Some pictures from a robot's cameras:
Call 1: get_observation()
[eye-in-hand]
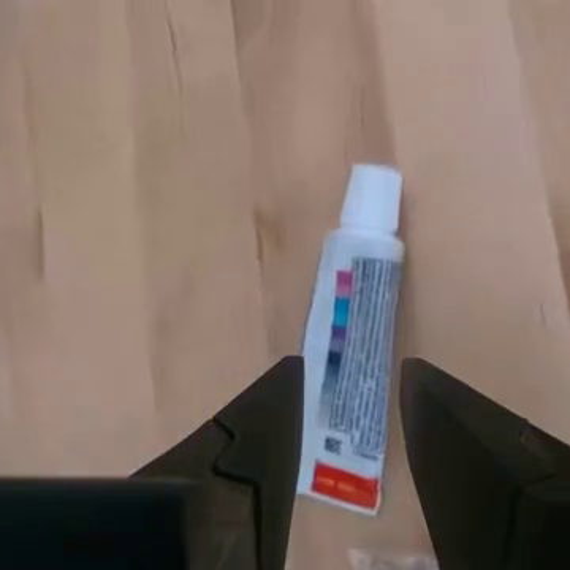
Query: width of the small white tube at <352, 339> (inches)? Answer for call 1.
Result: 1.0 inches
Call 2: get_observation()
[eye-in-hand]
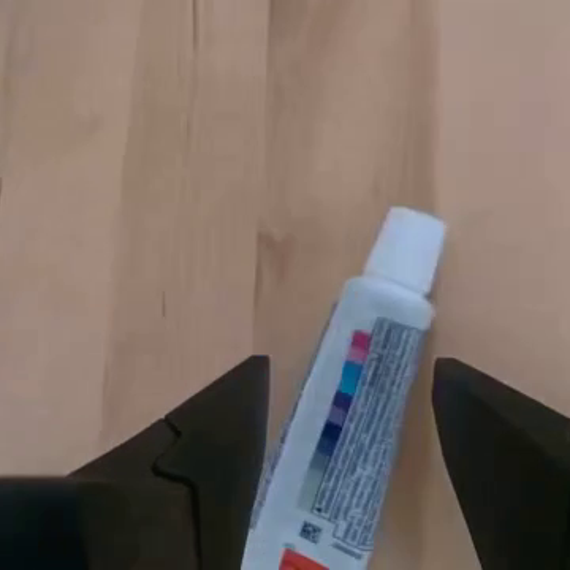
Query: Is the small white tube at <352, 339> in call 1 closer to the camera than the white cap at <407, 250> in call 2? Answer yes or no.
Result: no
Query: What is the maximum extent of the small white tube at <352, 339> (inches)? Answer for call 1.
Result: 4.0 inches
